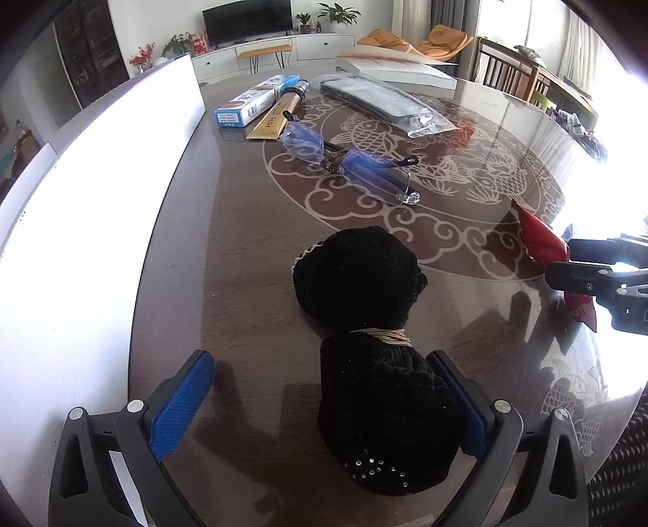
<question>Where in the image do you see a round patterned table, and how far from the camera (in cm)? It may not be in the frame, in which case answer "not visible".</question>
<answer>(250, 251), 15 cm</answer>
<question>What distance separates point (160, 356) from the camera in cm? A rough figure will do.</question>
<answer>12</answer>
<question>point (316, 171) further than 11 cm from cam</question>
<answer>yes</answer>
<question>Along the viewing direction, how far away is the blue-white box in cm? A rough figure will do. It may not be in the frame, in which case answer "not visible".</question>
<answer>22</answer>
